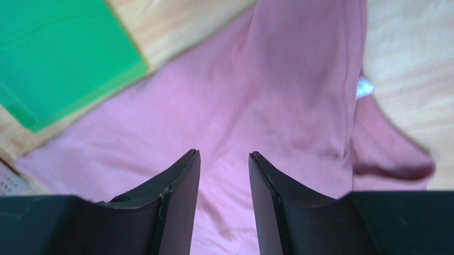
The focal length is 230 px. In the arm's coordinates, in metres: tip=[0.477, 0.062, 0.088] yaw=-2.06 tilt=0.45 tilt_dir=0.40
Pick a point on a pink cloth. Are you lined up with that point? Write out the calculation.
Pink cloth: at (254, 94)
Going straight down, the gripper lands at: (252, 102)
Gap right in the image ≈ 0.001 m
Gap up in the image ≈ 0.009 m
Image right, in the arm's axes = (cos(yaw), sin(yaw)) = (cos(-2.06), sin(-2.06)) = (-0.470, -0.883)
Image up, in the arm's axes = (-sin(yaw), cos(yaw)) = (0.883, -0.470)
Move = gap right × image right + gap up × image up = 0.001 × (-0.470, -0.883) + 0.009 × (0.883, -0.470) = (0.007, -0.005) m
Goal = tip + move = (0.477, 0.062) + (0.007, -0.005) = (0.484, 0.057) m
Distance to move = √(0.007² + (-0.005)²) = 0.009 m
Lined up (within 0.02 m)? 0.009 < 0.02, so yes
